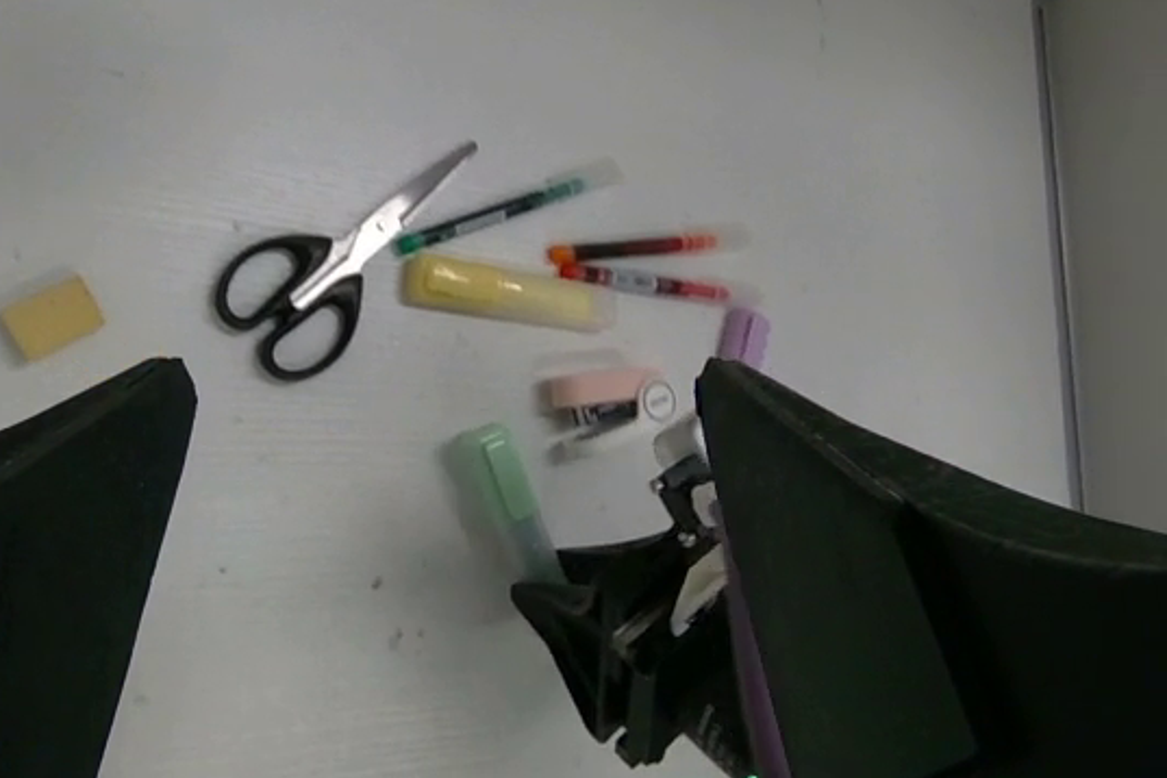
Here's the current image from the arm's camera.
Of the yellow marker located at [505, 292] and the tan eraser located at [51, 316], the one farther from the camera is the yellow marker.
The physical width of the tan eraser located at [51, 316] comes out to 2.4cm.
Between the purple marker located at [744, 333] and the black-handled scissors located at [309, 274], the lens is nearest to the black-handled scissors.
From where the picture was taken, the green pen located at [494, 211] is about 43.4cm away.
